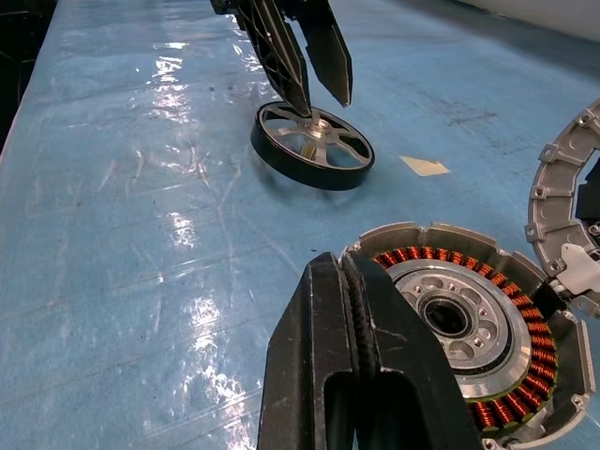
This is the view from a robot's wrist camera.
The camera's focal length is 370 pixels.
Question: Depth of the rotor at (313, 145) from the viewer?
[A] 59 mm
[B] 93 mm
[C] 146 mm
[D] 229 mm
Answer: [D] 229 mm

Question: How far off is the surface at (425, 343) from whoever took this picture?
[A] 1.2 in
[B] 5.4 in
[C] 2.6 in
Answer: [C] 2.6 in

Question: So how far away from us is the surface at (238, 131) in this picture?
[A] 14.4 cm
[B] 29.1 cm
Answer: [B] 29.1 cm

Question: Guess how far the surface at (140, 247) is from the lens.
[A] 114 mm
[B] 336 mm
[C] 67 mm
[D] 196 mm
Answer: [D] 196 mm

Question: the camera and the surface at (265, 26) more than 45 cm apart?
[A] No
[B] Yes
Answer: [A] No

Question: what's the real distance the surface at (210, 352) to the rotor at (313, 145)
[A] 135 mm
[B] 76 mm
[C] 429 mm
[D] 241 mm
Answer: [A] 135 mm

